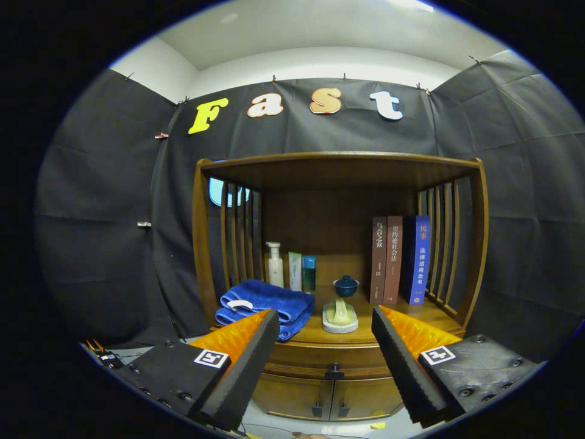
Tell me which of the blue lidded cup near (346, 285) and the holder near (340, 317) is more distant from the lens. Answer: the blue lidded cup
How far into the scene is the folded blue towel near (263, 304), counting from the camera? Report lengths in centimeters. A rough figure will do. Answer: approximately 38 cm
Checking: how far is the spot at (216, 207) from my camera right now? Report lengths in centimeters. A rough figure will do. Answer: approximately 106 cm
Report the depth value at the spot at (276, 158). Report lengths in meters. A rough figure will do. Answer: approximately 0.33 m
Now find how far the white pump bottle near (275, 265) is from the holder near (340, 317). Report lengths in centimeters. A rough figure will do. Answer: approximately 27 cm
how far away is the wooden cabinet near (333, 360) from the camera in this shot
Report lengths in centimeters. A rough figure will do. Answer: approximately 28 cm
